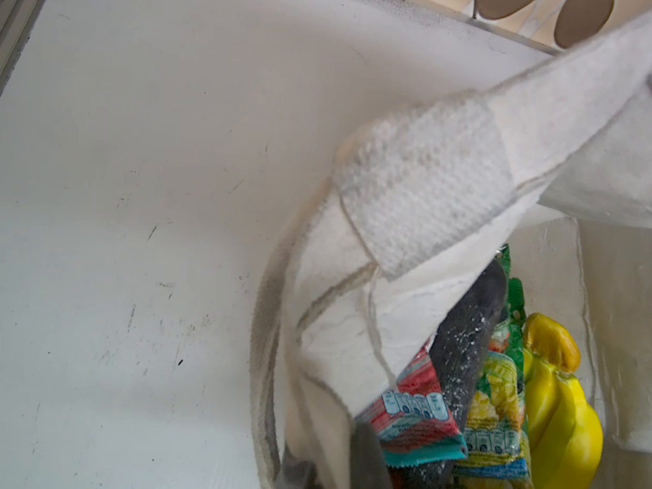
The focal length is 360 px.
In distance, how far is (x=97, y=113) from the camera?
337 mm

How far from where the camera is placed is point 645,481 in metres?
0.232

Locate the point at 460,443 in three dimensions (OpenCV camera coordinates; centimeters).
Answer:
(6.4, 8.8, 16.4)

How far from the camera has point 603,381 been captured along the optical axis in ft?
0.831

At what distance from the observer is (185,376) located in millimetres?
291

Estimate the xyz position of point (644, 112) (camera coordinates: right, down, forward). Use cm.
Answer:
(7.7, -3.0, 8.0)

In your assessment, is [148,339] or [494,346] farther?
[148,339]

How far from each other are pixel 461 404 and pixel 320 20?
1.356 feet

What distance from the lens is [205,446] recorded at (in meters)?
0.281

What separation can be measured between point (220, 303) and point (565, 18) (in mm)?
568

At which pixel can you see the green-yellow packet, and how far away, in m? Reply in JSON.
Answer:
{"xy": [493, 436], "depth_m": 0.203}

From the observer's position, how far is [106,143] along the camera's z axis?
33.1 centimetres

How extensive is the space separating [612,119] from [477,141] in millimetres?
28

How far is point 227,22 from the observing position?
0.393 meters

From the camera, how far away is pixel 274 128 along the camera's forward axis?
0.369 meters

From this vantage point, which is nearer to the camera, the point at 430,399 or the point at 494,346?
the point at 430,399

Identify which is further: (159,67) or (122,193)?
(159,67)

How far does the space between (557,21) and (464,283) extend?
579 millimetres
